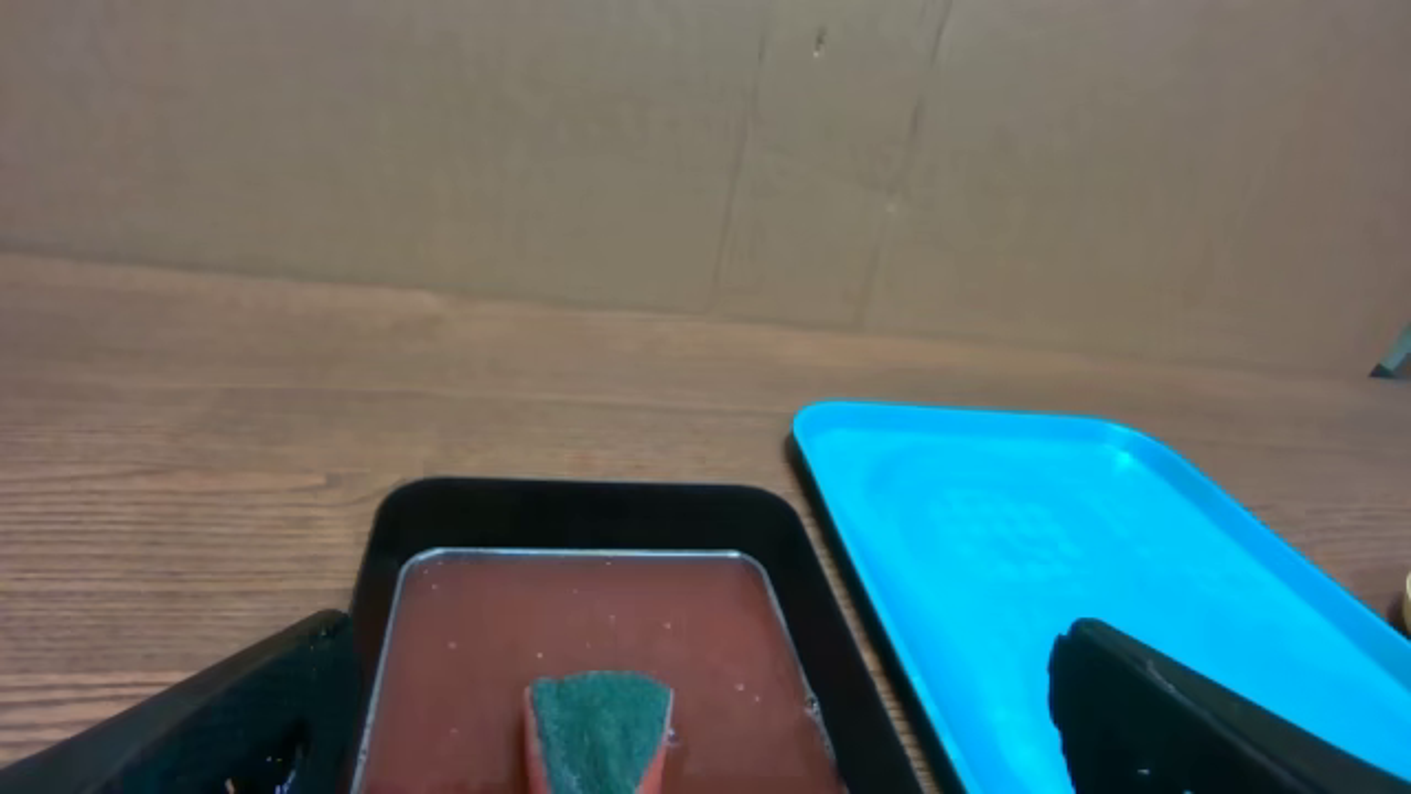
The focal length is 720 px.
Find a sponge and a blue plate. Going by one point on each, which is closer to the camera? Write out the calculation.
Sponge: pixel (596, 713), depth ~ 24.5 cm
Blue plate: pixel (1026, 521), depth ~ 44.3 cm
Depths: 24.5 < 44.3
Answer: sponge
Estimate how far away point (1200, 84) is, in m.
0.62
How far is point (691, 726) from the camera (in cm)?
27.8
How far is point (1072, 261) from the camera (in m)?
0.68
